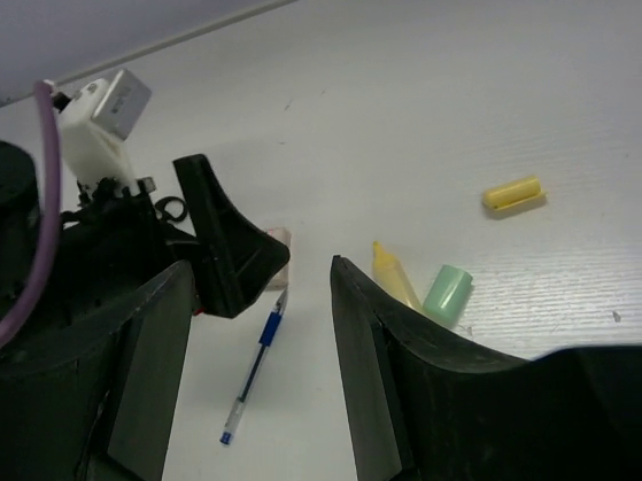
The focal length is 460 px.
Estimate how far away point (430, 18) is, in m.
0.50
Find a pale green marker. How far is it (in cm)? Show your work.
Pixel: (443, 304)
Edges: (431, 287), (464, 303)
Apparent span = √((464 - 431)² + (303 - 287)²) = 37 px
True span ≈ 2.6 cm
Depth = focal length · true span / apparent span = 460 · 2.6 / 37 = 32.3 cm
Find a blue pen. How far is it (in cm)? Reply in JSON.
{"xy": [272, 323], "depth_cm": 39.6}
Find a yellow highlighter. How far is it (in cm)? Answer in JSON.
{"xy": [387, 271], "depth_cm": 36.8}
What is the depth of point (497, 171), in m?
0.38
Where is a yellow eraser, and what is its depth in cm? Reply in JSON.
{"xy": [520, 191], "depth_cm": 34.8}
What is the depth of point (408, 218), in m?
0.40
